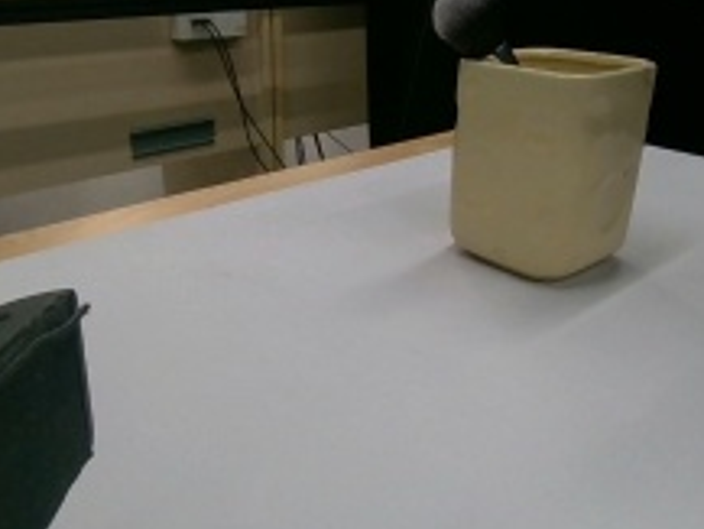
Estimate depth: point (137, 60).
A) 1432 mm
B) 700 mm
A
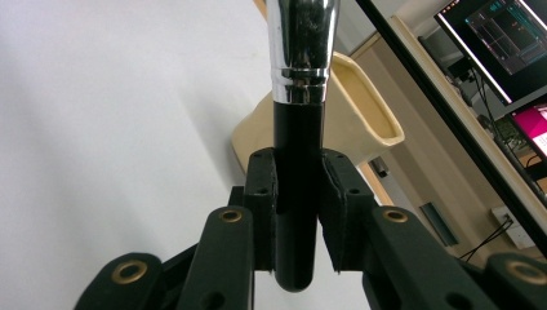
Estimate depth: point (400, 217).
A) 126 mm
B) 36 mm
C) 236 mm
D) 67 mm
D
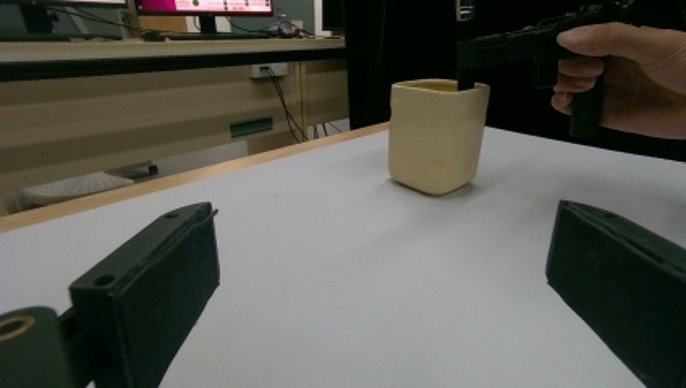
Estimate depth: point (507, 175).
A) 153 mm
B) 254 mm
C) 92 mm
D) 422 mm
D
